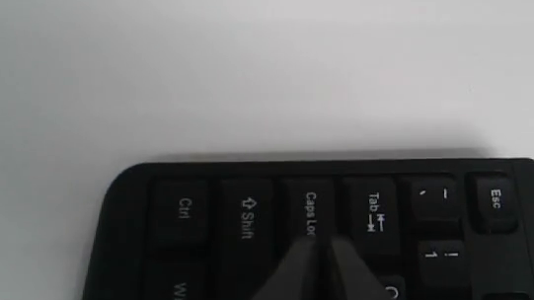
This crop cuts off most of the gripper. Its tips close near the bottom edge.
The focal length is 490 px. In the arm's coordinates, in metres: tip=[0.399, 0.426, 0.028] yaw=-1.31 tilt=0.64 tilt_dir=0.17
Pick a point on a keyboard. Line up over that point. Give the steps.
Keyboard: pixel (455, 236)
Spot straight below the gripper: (308, 297)
Error right in the picture ≈ 0.042 m
Error up in the picture ≈ 0.018 m
Picture right, in the arm's axes = (cos(yaw), sin(yaw)) = (cos(-1.31), sin(-1.31)) = (0.258, -0.966)
Picture up, in the arm's axes = (-sin(yaw), cos(yaw)) = (0.966, 0.258)
Move = error right × picture right + error up × picture up = 0.042 × (0.258, -0.966) + 0.018 × (0.966, 0.258) = (0.028, -0.036) m
New position = tip + move = (0.399, 0.426) + (0.028, -0.036) = (0.427, 0.390) m
Length of the move = √(0.028² + (-0.036)²) = 0.046 m
Lined up to begin with (within 0.02 m)? 0.046 ≥ 0.02, so no
